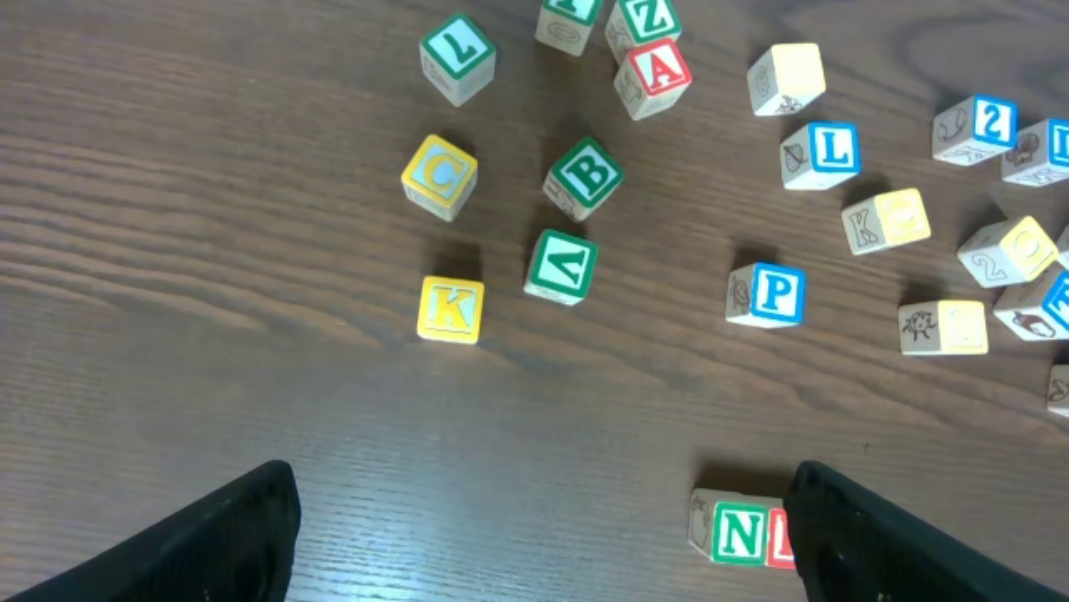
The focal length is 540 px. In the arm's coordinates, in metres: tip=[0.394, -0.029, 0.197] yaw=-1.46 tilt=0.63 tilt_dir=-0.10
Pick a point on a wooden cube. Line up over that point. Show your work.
Wooden cube: pixel (785, 77)
Spot straight below the gripper: (479, 420)
Offset right in the picture ≈ 0.168 m
Offset up in the picture ≈ 0.196 m
Picture right, in the arm's axes = (cos(yaw), sin(yaw)) = (cos(-1.46), sin(-1.46)) = (0.111, -0.994)
Picture up, in the arm's axes = (-sin(yaw), cos(yaw)) = (0.994, 0.111)
Move = offset right × picture right + offset up × picture up = 0.168 × (0.111, -0.994) + 0.196 × (0.994, 0.111) = (0.213, -0.145) m
Goal = tip + move = (0.394, -0.029) + (0.213, -0.145) = (0.607, -0.174) m
Length of the move = √(0.213² + (-0.145)²) = 0.258 m
Lined up already (within 0.02 m)? 0.258 ≥ 0.02, so no
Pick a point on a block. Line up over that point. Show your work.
Block: pixel (974, 127)
Spot straight below the gripper: (479, 420)
Offset right in the picture ≈ 0.289 m
Offset up in the picture ≈ 0.175 m
Picture right, in the arm's axes = (cos(yaw), sin(yaw)) = (cos(-1.46), sin(-1.46)) = (0.111, -0.994)
Picture up, in the arm's axes = (-sin(yaw), cos(yaw)) = (0.994, 0.111)
Move = offset right × picture right + offset up × picture up = 0.289 × (0.111, -0.994) + 0.175 × (0.994, 0.111) = (0.206, -0.268) m
Goal = tip + move = (0.394, -0.029) + (0.206, -0.268) = (0.600, -0.297) m
Length of the move = √(0.206² + (-0.268)²) = 0.338 m
Lined up already (within 0.02 m)? 0.338 ≥ 0.02, so no
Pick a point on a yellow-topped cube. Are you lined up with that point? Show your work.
Yellow-topped cube: pixel (451, 300)
Spot straight below the gripper: (479, 420)
Offset right in the picture ≈ -0.017 m
Offset up in the picture ≈ 0.061 m
Picture right, in the arm's axes = (cos(yaw), sin(yaw)) = (cos(-1.46), sin(-1.46)) = (0.111, -0.994)
Picture up, in the arm's axes = (-sin(yaw), cos(yaw)) = (0.994, 0.111)
Move = offset right × picture right + offset up × picture up = -0.017 × (0.111, -0.994) + 0.061 × (0.994, 0.111) = (0.059, 0.024) m
Goal = tip + move = (0.394, -0.029) + (0.059, 0.024) = (0.453, -0.005) m
Length of the move = √(0.059² + 0.024²) = 0.064 m
Lined up (within 0.02 m)? 0.064 ≥ 0.02, so no
